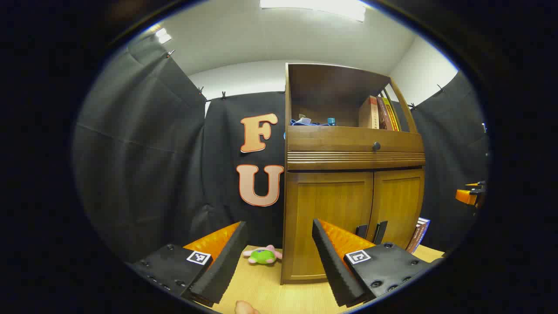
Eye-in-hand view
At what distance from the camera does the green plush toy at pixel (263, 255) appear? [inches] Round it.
22in
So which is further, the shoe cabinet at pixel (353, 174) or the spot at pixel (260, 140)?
the spot at pixel (260, 140)
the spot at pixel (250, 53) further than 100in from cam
no
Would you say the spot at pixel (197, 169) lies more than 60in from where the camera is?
no
